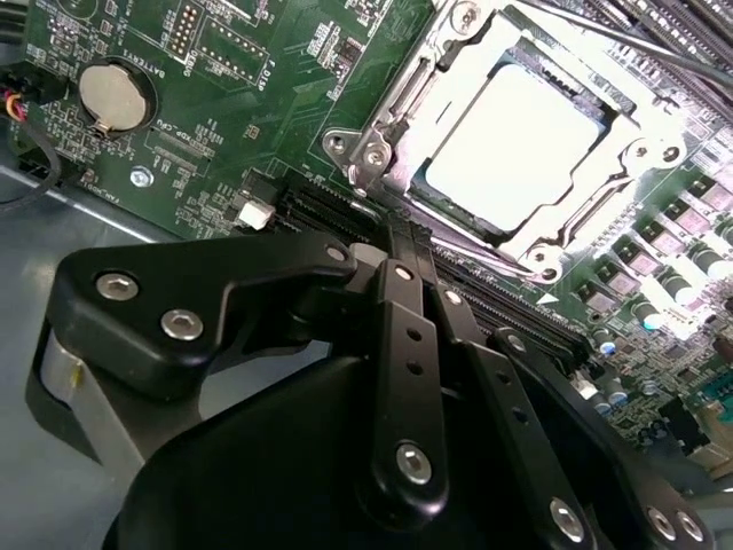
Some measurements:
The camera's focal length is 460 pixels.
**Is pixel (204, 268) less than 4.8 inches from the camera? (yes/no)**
yes

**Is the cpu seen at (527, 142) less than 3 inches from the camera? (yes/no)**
no

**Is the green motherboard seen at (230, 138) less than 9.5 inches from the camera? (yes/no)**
yes

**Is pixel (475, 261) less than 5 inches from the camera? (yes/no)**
no

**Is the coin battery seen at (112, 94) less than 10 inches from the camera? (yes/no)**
yes

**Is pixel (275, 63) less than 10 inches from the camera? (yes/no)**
yes

